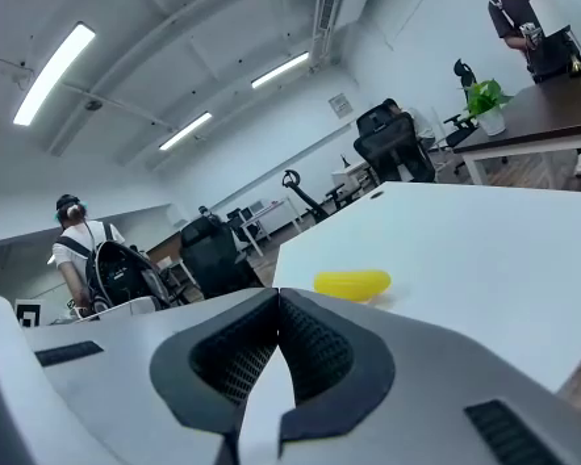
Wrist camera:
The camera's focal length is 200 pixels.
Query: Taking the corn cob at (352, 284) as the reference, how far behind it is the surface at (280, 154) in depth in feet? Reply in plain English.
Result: About 13.8 feet.
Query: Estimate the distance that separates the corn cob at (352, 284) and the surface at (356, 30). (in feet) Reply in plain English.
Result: Approximately 15.2 feet.
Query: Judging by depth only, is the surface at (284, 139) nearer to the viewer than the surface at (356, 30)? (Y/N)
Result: N
